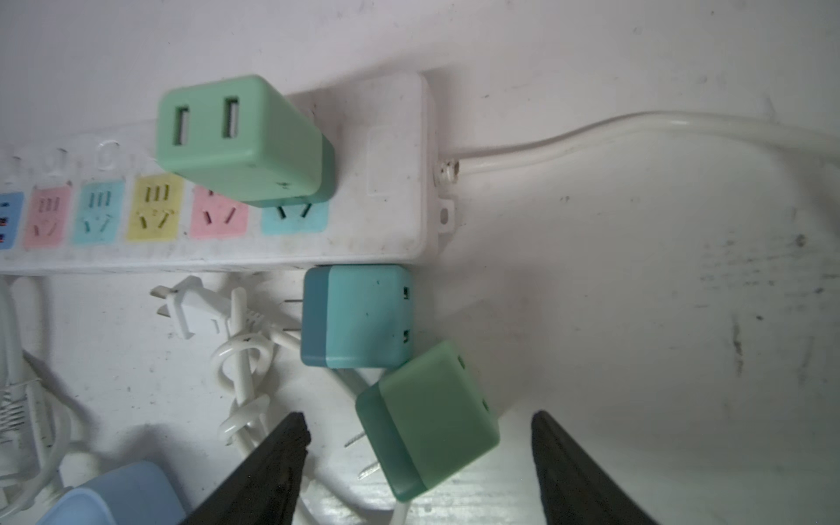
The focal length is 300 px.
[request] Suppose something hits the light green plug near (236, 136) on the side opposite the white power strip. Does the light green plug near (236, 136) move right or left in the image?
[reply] Right.
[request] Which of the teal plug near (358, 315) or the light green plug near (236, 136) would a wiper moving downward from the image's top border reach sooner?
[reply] The light green plug.
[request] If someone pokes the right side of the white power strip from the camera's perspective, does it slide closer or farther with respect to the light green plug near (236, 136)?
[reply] Closer.
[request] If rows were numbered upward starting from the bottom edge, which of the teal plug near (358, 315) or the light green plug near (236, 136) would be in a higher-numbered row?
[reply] The light green plug.
